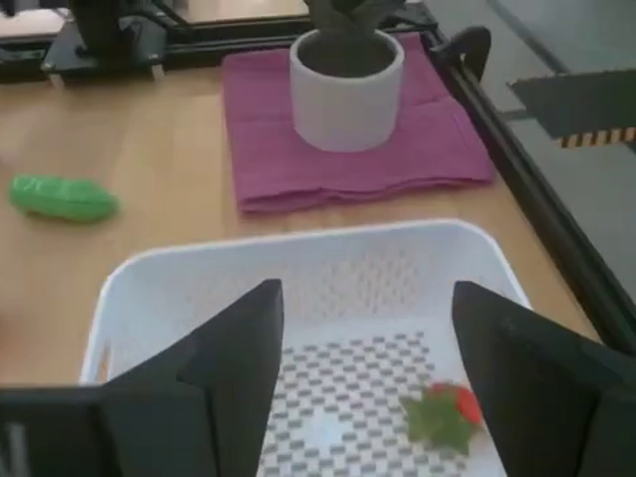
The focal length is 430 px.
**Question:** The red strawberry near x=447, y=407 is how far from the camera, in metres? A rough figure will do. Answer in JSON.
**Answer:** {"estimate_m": 0.24}

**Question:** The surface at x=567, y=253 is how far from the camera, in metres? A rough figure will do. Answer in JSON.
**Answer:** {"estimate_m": 0.31}

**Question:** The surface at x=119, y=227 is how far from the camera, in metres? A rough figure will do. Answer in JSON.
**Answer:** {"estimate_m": 0.34}

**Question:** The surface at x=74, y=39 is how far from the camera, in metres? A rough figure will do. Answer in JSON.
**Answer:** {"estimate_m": 0.48}

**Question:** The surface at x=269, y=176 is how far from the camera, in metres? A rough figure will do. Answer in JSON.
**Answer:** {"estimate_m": 0.37}

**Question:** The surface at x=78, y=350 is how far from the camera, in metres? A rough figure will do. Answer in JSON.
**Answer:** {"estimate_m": 0.28}

